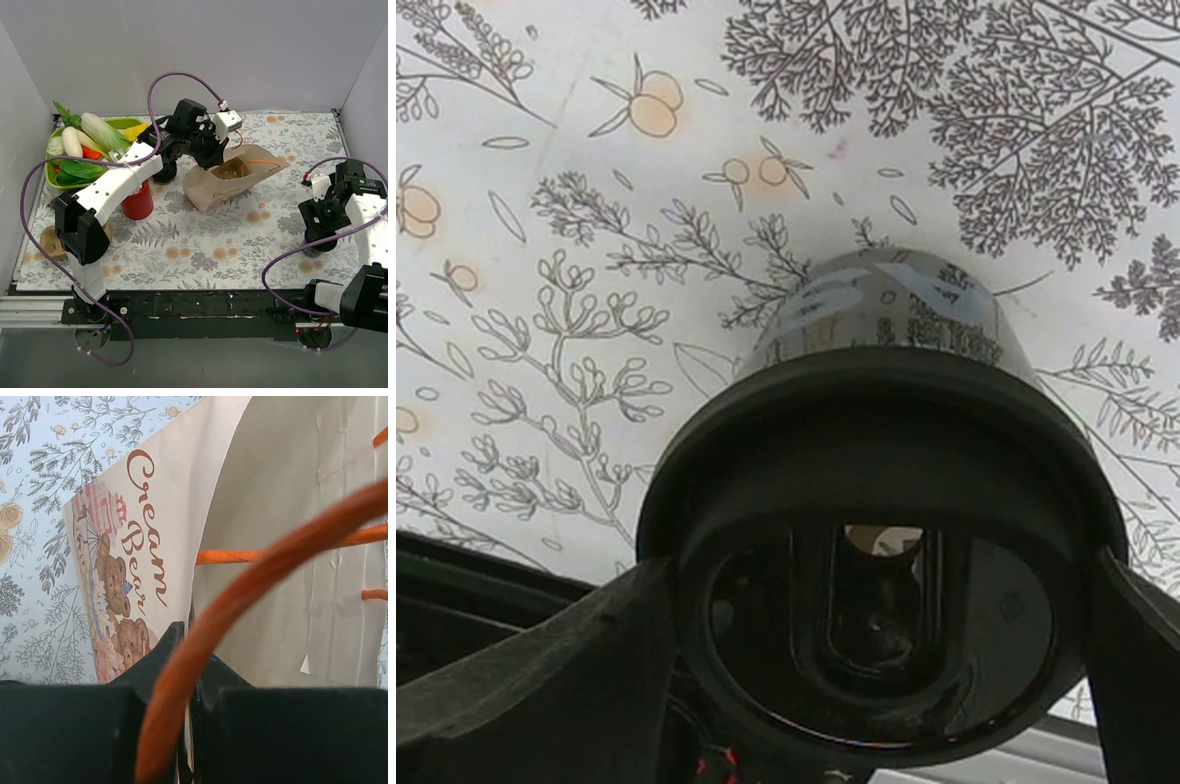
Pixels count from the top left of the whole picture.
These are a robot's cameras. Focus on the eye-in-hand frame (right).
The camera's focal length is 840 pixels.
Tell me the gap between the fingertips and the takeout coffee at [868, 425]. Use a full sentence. The takeout coffee at [868, 425] sits 31 millimetres from the gripper's fingertips.
